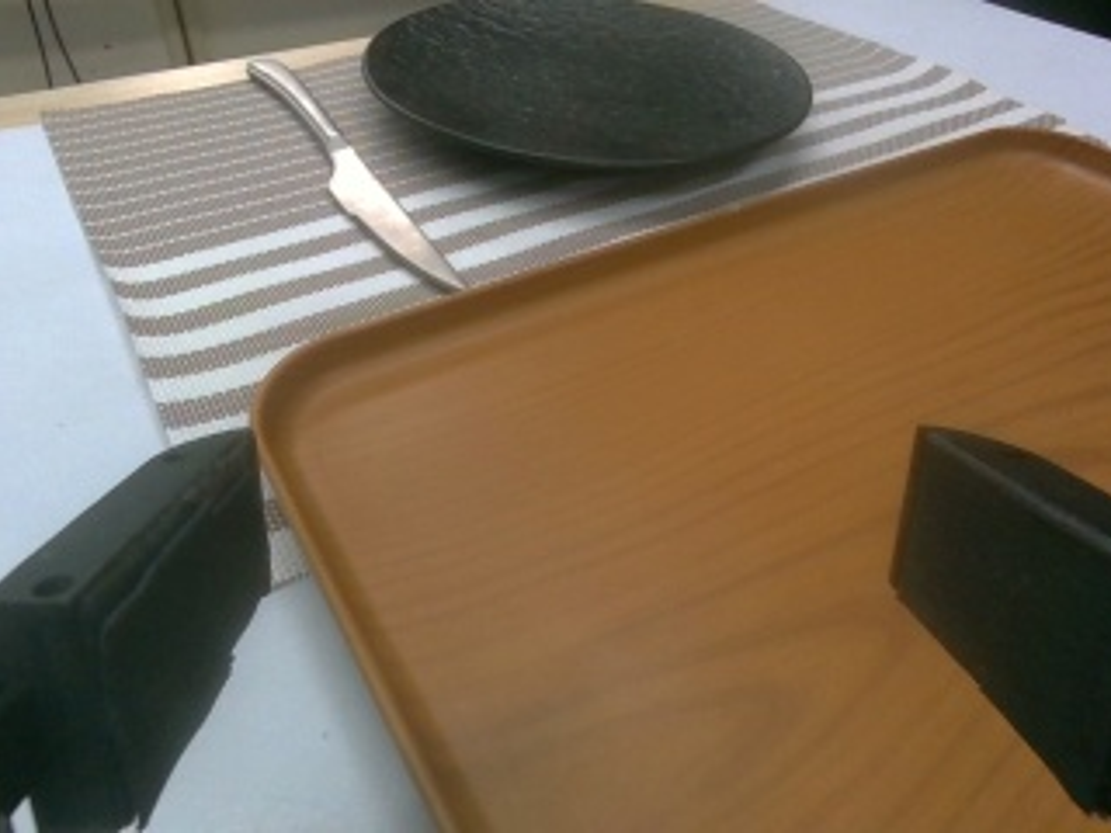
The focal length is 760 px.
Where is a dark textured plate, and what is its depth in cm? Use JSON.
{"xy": [564, 81], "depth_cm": 36.4}
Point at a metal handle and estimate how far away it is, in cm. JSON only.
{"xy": [269, 74], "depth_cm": 37.7}
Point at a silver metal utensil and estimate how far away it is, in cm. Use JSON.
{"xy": [355, 189], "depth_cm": 30.1}
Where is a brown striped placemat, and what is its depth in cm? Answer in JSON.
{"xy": [244, 268], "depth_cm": 26.4}
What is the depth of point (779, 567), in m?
0.181
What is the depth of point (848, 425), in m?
0.216
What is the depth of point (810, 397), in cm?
22.4
